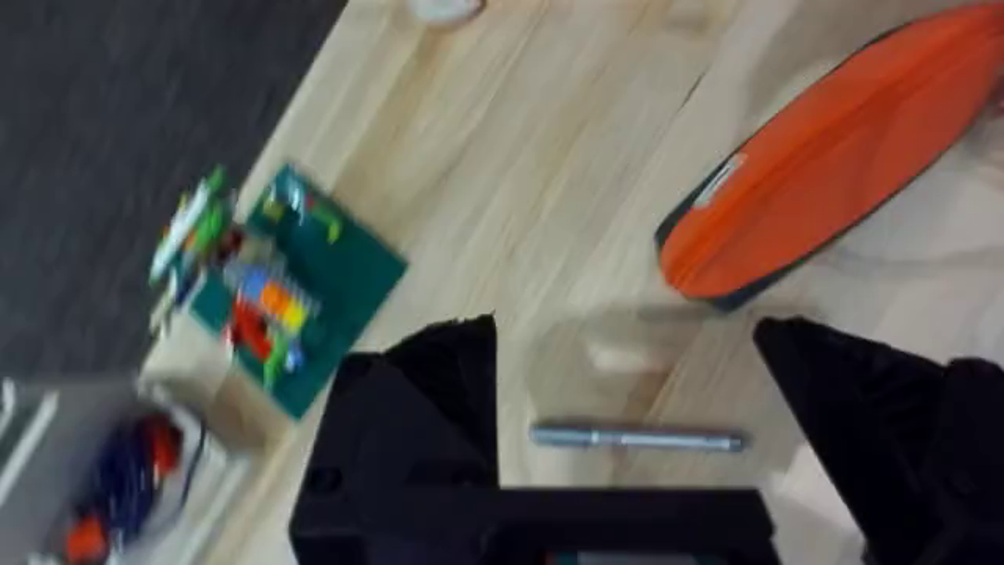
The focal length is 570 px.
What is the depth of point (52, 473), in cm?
43.7
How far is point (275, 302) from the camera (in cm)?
41.6
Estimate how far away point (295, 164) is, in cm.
51.6
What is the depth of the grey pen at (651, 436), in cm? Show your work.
Real span ≈ 14.2 cm
Edge pixels: (529, 433), (744, 439)
Span in pixels = √((744 - 529)² + (439 - 433)²) = 215 px
Distance from the camera = focal length · real span / span in pixels = 570 · 14.2 / 215 = 37.6 cm
